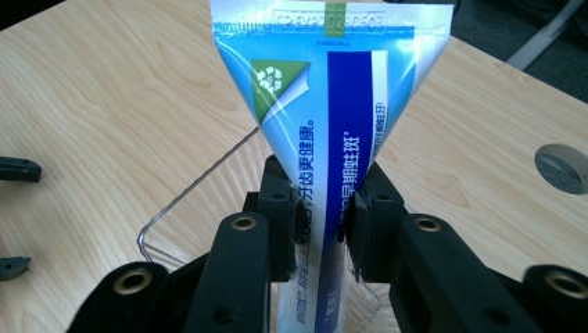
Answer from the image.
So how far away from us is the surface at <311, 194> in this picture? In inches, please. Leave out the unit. 3.3
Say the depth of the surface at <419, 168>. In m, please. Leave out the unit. 0.258
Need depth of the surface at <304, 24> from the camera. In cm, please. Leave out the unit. 6.7
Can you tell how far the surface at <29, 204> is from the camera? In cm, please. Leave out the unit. 24.8
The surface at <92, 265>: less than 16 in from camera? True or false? true
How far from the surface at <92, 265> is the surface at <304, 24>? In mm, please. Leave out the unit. 243
